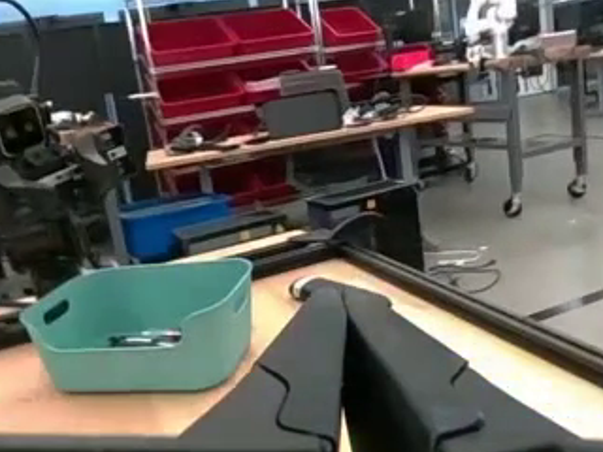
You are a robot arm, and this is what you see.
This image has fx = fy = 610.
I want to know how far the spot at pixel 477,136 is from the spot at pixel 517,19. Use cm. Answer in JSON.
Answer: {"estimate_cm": 84.9}
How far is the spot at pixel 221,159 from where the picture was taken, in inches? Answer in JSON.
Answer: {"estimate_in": 119.1}
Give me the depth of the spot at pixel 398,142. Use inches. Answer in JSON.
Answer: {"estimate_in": 143.2}
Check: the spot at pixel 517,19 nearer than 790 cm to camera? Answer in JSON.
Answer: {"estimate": true}
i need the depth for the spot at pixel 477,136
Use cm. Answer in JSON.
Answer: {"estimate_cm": 444.2}
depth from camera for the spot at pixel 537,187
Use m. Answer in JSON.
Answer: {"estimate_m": 4.258}
